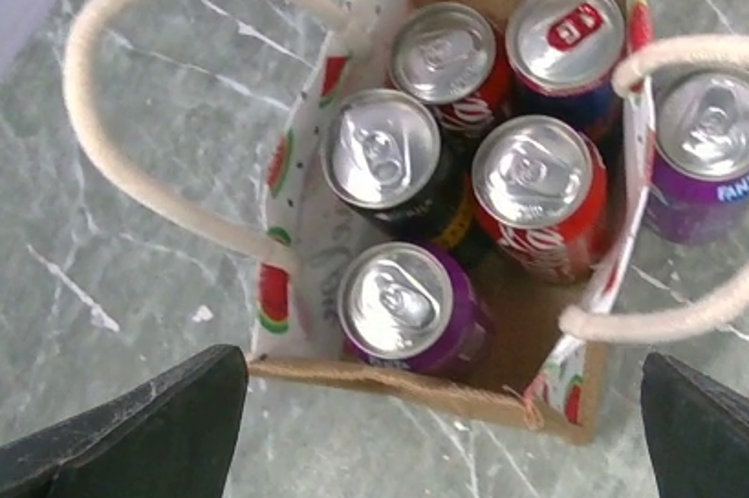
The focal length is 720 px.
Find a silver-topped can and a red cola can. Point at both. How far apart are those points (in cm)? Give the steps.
Silver-topped can: at (566, 30), depth ≈ 31.5 cm
Red cola can: at (537, 173), depth ≈ 32.6 cm
Gap across the image ≈ 6.3 cm
Depth gap = 32.6 - 31.5 = 1.1 cm
Distance = sqrt(gap across the image^2 + depth gap^2) = sqrt(6.3^2 + 1.1^2) = 6.4 cm
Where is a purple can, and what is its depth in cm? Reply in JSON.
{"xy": [720, 140], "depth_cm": 31.3}
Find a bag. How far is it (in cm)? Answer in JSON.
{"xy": [542, 378], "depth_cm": 27.6}
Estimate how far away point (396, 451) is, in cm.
43.4
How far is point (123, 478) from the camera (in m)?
0.092
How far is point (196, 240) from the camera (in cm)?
49.1
